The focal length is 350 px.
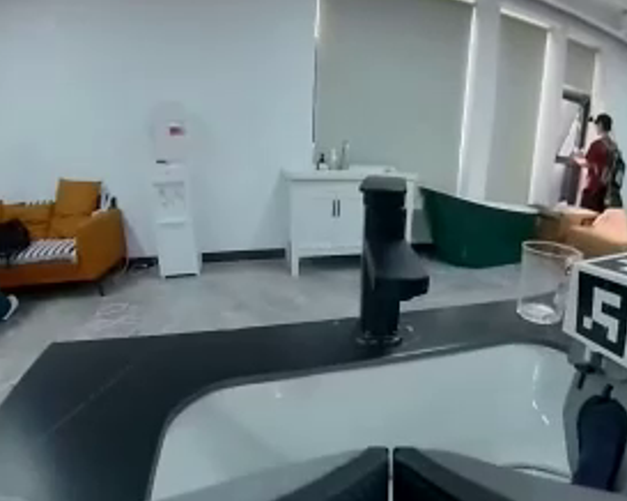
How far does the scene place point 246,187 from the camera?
290.0 centimetres

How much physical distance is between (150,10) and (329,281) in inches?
100.27

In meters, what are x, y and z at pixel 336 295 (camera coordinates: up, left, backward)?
(-0.301, -0.150, -2.315)

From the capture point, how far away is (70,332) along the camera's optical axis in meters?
1.889

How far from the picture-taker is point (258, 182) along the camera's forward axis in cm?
290.3

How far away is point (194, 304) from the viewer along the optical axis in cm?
221.7

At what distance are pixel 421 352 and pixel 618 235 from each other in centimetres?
304.9

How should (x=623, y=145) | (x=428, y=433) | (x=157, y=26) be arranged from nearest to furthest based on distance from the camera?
(x=428, y=433) → (x=157, y=26) → (x=623, y=145)

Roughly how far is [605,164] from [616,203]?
0.425 metres

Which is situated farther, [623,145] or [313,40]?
[623,145]

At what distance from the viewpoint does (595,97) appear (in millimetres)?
3090

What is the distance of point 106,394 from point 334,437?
0.219 metres

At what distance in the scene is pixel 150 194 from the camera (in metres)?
2.552

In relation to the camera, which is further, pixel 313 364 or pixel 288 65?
pixel 288 65

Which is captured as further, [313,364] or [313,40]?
[313,40]

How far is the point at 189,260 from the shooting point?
2.682 metres

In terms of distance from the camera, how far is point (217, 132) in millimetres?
2752

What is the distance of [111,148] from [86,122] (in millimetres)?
296

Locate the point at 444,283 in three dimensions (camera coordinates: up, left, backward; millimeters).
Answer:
(-251, -1002, -2521)

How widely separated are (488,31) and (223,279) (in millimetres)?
3290

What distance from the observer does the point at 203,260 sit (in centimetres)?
299.7

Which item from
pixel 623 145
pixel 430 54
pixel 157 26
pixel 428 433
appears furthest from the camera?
pixel 623 145

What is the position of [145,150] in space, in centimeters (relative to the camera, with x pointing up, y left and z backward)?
(79.9, 134.8, -270.4)
